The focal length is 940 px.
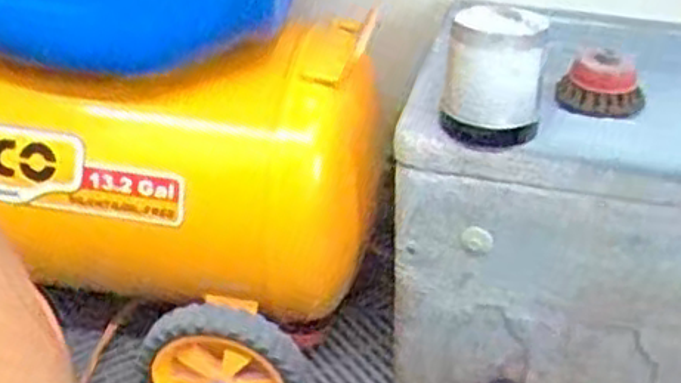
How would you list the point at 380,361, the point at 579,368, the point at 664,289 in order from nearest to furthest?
1. the point at 664,289
2. the point at 579,368
3. the point at 380,361

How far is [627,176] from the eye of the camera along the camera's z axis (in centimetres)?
74.6

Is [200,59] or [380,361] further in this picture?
[380,361]

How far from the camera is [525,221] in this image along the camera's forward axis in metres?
0.79

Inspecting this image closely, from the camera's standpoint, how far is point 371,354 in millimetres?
1011

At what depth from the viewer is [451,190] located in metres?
0.79

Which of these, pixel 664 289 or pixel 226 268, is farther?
pixel 226 268

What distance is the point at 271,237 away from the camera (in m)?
0.89

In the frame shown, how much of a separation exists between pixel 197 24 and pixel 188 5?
20mm

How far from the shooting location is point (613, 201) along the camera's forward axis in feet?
2.49

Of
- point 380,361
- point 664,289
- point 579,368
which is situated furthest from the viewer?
point 380,361

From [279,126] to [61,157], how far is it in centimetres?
19.4

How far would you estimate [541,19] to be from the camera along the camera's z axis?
73.7 centimetres

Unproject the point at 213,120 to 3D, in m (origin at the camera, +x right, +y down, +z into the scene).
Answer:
(-0.117, -0.065, 0.877)

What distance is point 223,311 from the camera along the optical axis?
33.67 inches

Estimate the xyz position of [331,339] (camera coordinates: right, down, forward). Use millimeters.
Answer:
(-10, 161, 1018)

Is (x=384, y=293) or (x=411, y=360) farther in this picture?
(x=384, y=293)

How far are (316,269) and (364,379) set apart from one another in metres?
0.16

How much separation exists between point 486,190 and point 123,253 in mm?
369

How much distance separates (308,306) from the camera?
0.91 metres

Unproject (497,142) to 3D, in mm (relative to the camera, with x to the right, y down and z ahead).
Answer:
(127, -39, 755)

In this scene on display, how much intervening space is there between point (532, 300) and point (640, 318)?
9.7 centimetres

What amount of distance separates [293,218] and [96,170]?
179 millimetres
